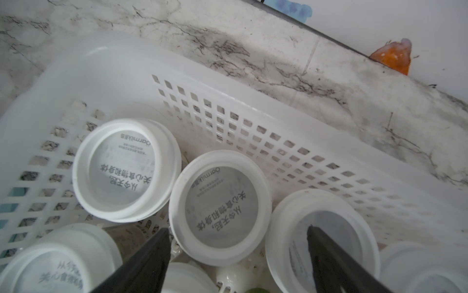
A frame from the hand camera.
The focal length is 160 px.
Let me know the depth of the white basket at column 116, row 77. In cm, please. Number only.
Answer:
10.9
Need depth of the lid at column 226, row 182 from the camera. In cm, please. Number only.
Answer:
11.0
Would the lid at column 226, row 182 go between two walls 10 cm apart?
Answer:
Yes
